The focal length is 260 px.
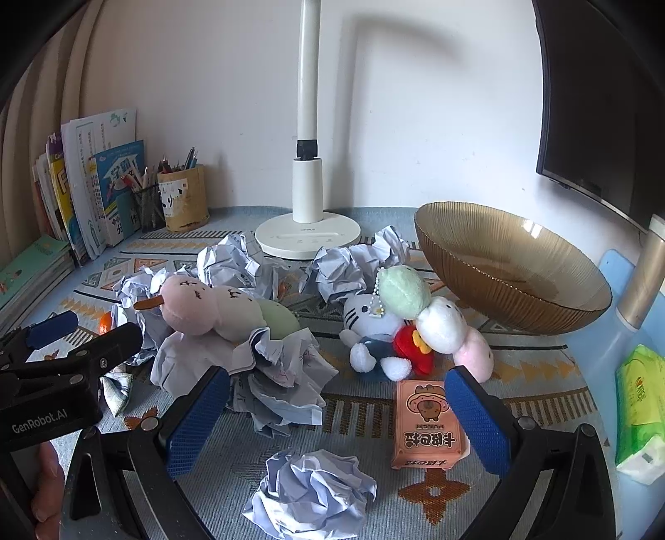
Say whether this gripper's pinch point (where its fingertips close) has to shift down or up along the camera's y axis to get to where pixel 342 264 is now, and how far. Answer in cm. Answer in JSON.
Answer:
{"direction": "up", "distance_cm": 6.2}

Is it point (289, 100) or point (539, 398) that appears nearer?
point (539, 398)

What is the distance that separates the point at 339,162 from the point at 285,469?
1.432 ft

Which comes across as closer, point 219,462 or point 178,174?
point 219,462

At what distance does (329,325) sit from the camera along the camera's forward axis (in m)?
0.229

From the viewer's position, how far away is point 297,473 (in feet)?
0.299

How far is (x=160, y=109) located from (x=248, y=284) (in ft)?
1.710

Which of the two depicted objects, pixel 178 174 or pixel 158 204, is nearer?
pixel 178 174

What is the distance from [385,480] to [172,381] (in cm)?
13.9

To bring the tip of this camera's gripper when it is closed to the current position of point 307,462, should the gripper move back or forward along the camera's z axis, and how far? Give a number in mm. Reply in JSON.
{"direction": "back", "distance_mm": 34}

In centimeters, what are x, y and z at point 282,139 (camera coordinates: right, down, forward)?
(-9.4, -27.3, 38.7)

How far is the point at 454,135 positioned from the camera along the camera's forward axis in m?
0.339

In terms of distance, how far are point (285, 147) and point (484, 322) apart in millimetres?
412

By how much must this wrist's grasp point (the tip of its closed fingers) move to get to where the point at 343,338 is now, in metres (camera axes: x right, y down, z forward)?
(0.004, -0.005, 0.054)

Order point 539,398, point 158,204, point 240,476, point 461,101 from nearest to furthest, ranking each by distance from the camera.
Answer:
point 240,476
point 539,398
point 461,101
point 158,204

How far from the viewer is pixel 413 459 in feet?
0.385

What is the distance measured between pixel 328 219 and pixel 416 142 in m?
0.202

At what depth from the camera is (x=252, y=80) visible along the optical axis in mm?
321

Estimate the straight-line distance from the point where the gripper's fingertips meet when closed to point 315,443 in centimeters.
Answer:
5.9

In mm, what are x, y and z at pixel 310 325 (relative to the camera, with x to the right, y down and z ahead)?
(-23, 29, 229)

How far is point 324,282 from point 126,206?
51.5cm

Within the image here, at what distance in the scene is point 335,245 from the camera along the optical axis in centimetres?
32.5

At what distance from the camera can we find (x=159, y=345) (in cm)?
16.5

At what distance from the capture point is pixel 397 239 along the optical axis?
0.871 ft

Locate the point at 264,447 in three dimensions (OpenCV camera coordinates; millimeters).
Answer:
(-44, 96, 135)

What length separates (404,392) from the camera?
0.151m

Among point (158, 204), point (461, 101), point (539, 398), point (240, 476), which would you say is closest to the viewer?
point (240, 476)
